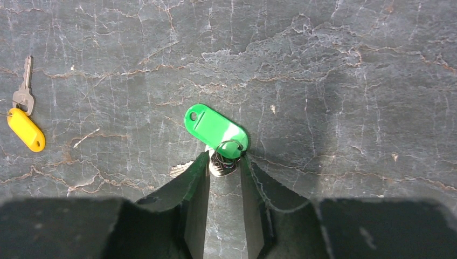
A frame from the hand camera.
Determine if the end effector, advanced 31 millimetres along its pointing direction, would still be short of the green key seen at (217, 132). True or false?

false

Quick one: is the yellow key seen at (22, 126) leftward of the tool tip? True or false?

true

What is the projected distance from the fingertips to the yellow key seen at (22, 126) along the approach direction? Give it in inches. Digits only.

2.1

